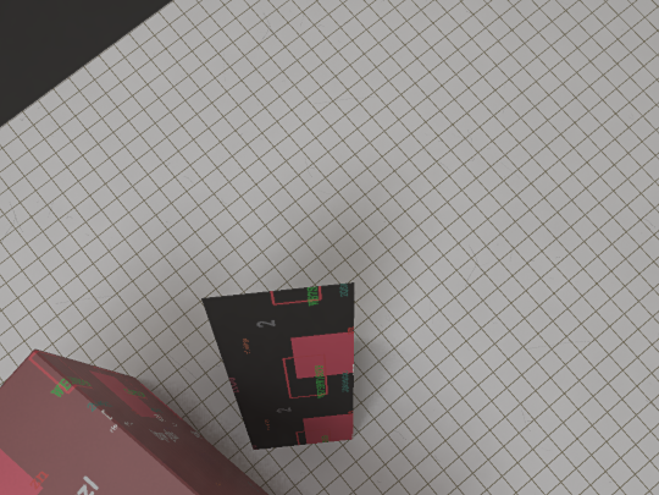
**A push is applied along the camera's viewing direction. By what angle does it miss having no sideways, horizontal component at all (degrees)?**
14°

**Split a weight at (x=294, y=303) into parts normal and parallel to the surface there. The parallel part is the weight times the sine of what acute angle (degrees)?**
70°

